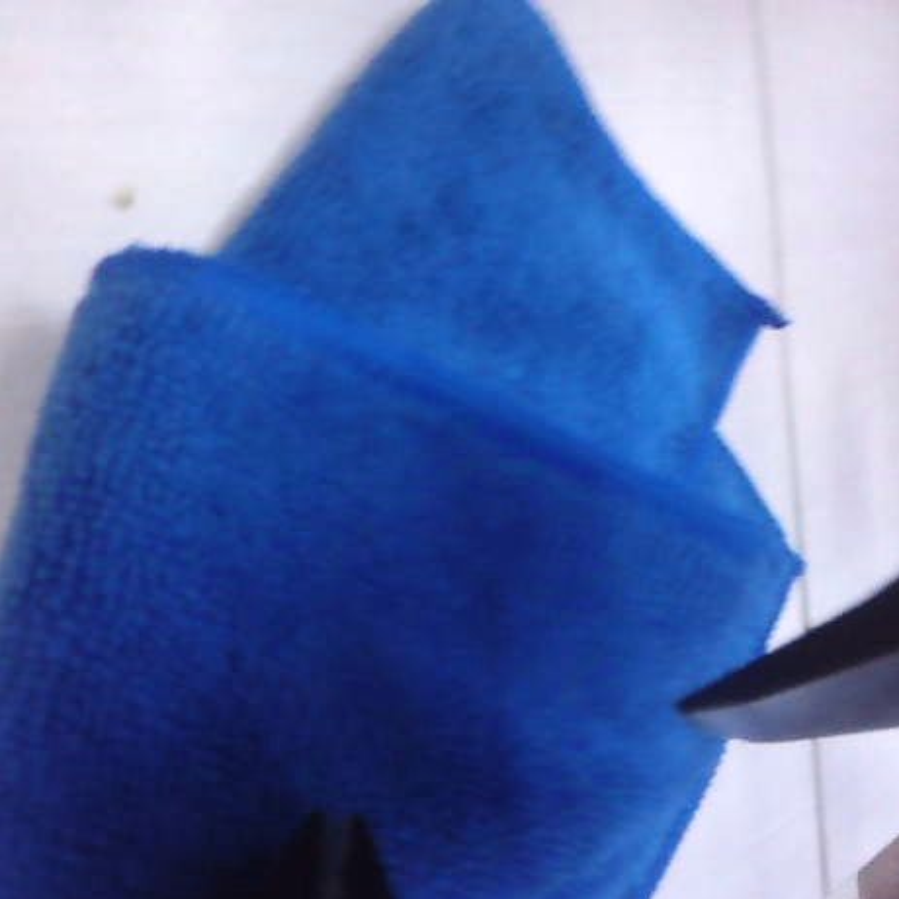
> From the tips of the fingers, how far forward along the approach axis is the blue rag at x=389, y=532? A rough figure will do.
6 centimeters along the approach axis.
